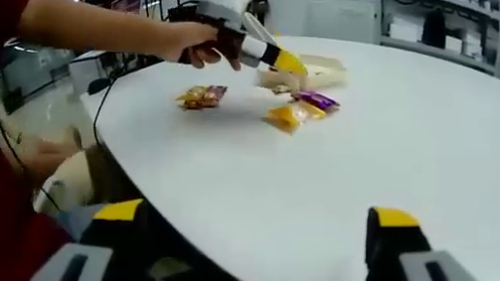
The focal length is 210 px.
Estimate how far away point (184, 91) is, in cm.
45.2
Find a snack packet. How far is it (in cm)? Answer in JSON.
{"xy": [287, 117], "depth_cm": 28.3}
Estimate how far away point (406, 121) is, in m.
0.27
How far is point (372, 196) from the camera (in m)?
0.16
